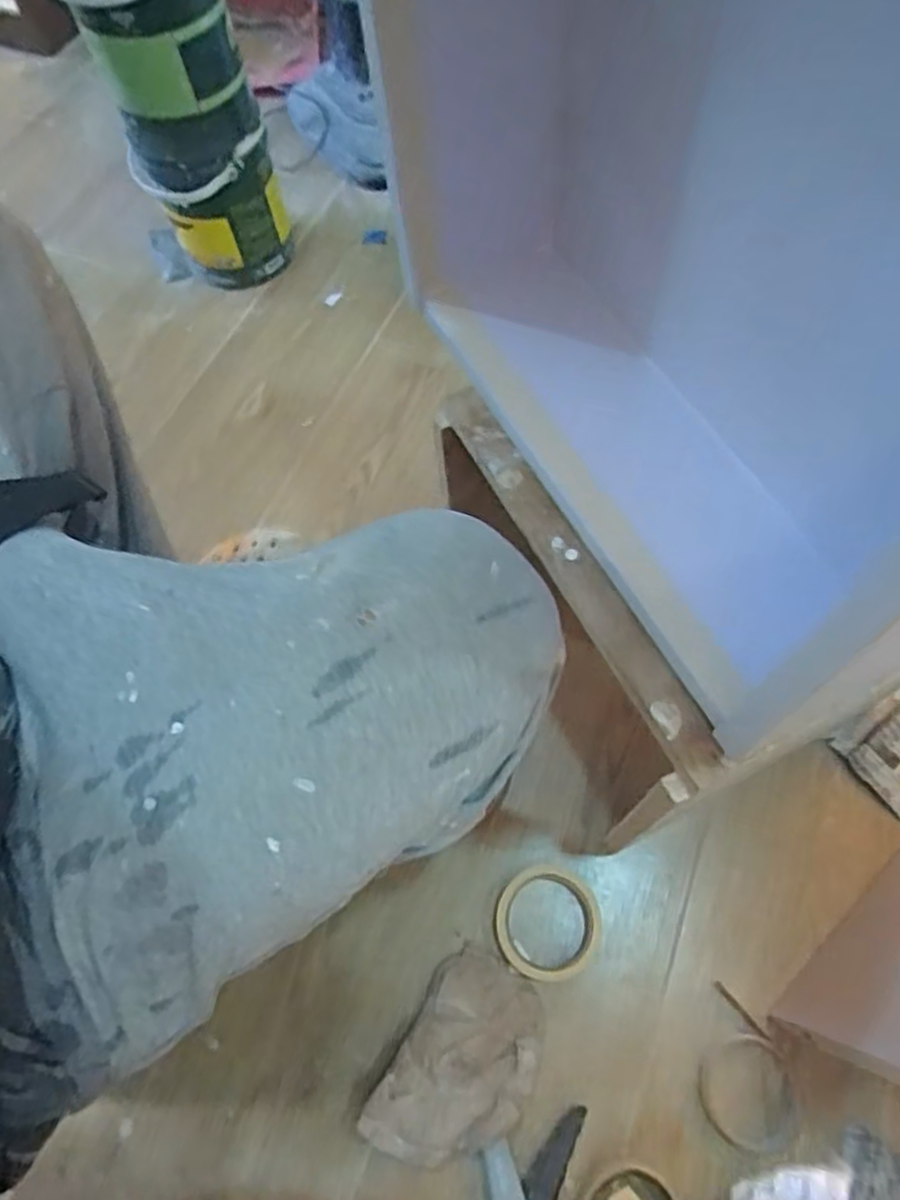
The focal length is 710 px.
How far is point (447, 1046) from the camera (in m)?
0.588
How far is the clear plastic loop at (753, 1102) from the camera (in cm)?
61.3
